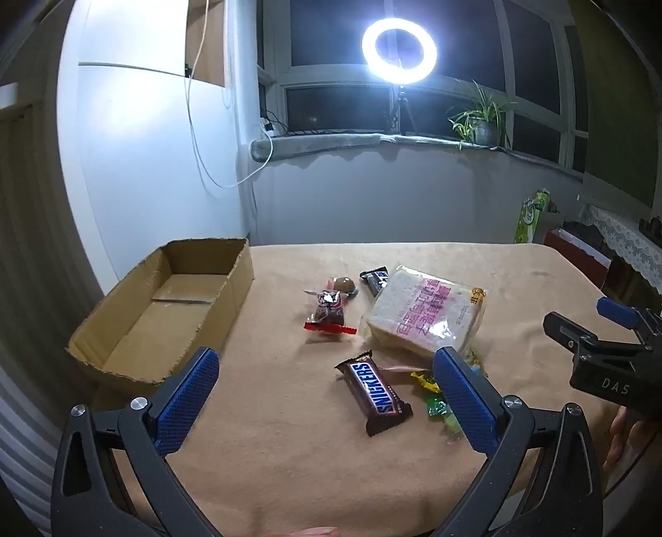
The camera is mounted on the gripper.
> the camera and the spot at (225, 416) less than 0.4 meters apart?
Yes
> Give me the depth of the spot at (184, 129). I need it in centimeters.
Close to 40.5 centimeters.
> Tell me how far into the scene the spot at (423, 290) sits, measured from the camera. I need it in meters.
Roughly 0.234 meters from the viewpoint.
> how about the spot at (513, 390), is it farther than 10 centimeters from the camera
Yes
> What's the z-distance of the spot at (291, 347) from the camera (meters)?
Roughly 0.248 meters from the viewpoint.
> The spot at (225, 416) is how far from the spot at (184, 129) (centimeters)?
They're about 52.0 centimeters apart.
